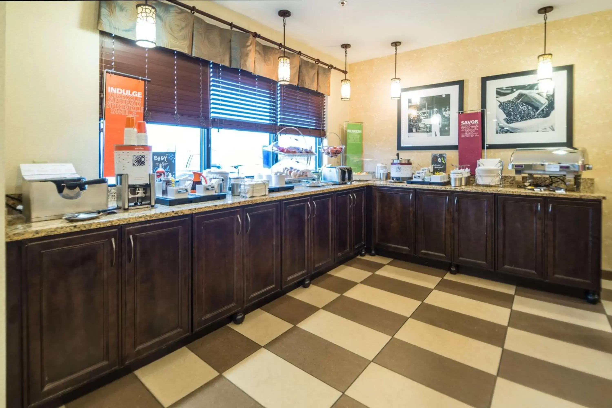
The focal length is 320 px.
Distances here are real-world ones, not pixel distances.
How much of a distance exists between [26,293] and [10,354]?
269 mm

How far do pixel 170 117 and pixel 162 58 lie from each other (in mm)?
464

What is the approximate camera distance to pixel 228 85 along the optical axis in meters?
3.20

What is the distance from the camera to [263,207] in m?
2.62

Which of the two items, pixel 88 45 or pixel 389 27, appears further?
pixel 389 27

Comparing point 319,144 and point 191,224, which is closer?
point 191,224

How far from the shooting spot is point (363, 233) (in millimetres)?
4074

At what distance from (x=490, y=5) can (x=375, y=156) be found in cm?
219

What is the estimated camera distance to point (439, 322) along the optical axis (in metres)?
2.49

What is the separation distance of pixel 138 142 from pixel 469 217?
312 cm

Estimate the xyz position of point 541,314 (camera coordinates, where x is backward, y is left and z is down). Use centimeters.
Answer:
(-263, -191, 90)

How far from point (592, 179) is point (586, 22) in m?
1.58

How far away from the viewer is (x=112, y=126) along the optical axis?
2324mm

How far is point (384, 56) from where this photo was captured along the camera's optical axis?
179 inches

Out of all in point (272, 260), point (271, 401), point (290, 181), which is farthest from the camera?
point (290, 181)

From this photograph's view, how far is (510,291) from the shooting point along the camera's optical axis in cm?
309

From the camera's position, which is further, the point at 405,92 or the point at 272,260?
the point at 405,92

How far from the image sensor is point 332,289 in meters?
3.12

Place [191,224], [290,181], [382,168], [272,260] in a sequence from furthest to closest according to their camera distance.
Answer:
1. [382,168]
2. [290,181]
3. [272,260]
4. [191,224]

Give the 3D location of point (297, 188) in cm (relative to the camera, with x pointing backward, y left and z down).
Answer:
(-334, 9, -16)

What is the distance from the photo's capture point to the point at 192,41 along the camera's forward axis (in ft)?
8.96

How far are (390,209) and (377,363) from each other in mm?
2223

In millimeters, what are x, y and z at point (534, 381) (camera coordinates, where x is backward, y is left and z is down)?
(-1840, -1296, 1010)
